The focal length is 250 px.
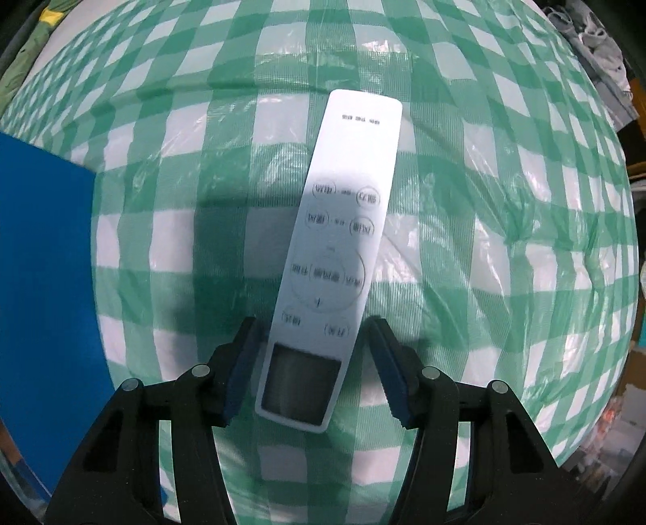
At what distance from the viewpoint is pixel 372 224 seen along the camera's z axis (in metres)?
0.097

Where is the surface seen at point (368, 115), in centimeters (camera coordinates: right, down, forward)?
(2.5, -6.5, 9.6)

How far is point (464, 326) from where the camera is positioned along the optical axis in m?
0.095

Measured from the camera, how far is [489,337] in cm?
9.3

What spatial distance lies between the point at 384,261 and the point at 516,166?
91 millimetres

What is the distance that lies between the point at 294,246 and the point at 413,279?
5.2cm

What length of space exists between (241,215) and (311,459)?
0.430 feet

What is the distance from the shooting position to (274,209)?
10.7 centimetres

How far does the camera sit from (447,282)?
9.6cm

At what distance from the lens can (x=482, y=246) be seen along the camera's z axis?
3.68 inches

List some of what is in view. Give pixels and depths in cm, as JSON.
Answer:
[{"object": "green checked cloth", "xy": [504, 242], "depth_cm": 9.2}, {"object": "white remote", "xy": [334, 258], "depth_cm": 10.0}]

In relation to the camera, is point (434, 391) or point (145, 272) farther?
point (145, 272)

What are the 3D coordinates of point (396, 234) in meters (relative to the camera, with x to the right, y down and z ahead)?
(0.034, -0.011, 0.098)

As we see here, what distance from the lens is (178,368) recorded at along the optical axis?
0.111 m

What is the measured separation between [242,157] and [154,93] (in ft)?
0.302

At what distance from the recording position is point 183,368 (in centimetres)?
11.1

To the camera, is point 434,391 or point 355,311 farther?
point 355,311
